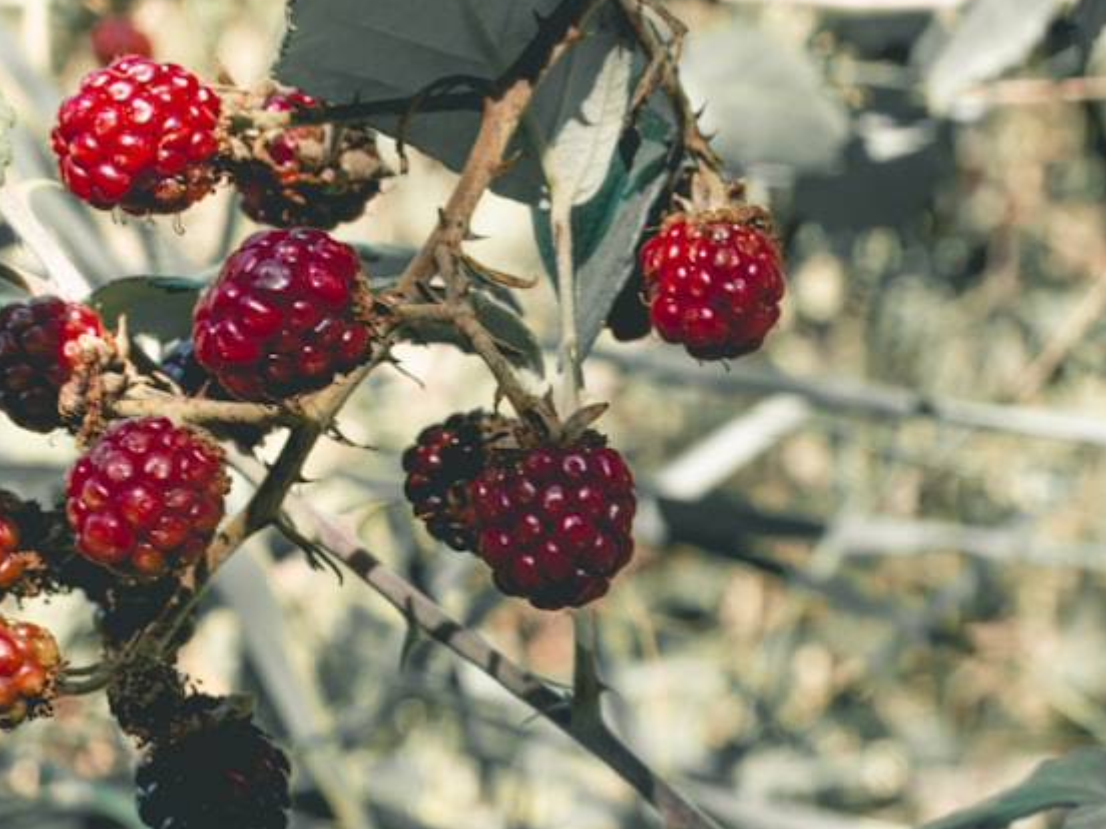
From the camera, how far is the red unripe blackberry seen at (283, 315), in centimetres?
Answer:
I'd say 21.3cm.
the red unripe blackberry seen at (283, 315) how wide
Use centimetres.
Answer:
My estimate is 1.4cm.
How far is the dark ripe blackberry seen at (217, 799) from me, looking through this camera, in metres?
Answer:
The camera is 0.235m from the dark ripe blackberry seen at (217, 799).
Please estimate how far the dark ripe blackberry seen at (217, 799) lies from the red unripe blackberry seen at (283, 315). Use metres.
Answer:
About 0.046m apart.
